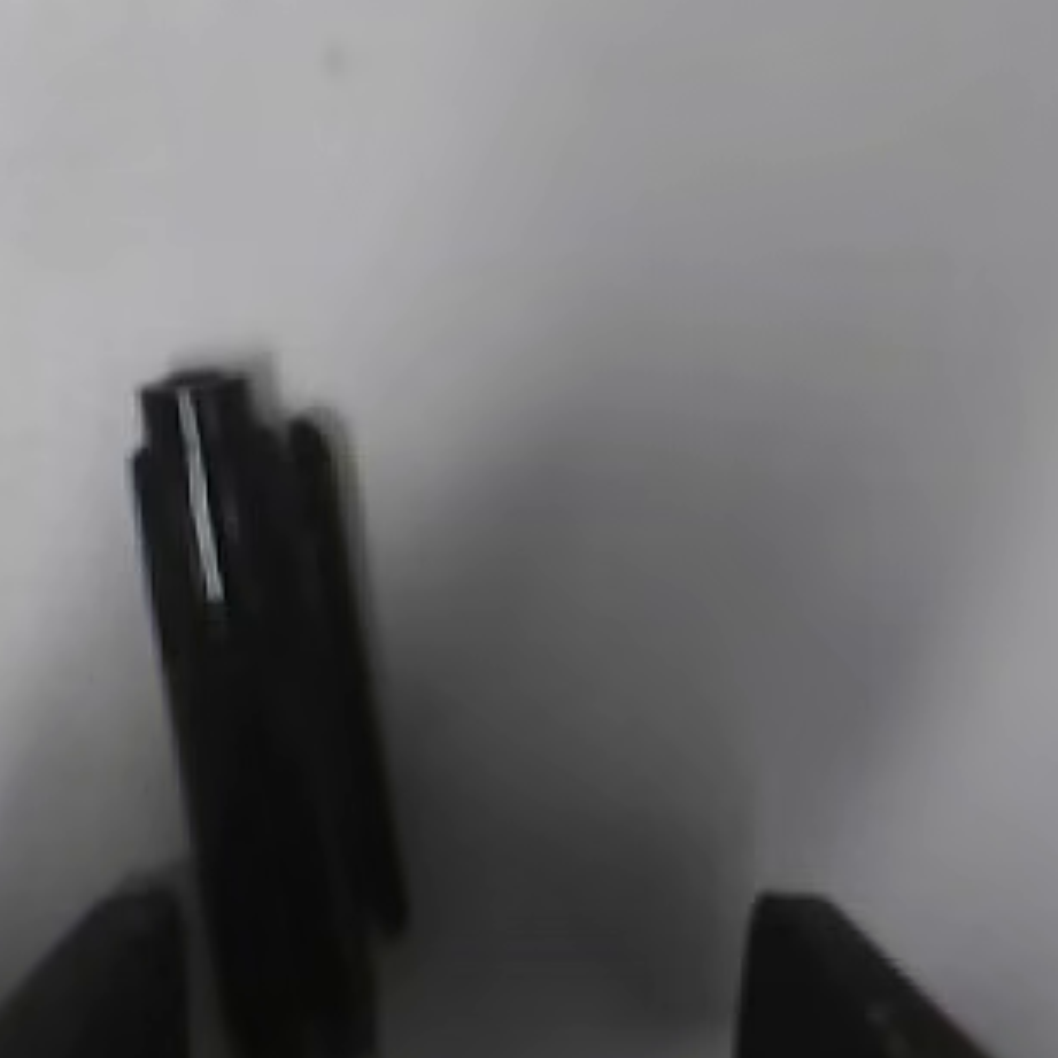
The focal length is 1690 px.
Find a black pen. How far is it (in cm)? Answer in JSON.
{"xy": [236, 491], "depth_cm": 11.1}
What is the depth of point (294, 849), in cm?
11.8
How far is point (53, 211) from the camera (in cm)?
11.3
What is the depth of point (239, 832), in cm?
11.7
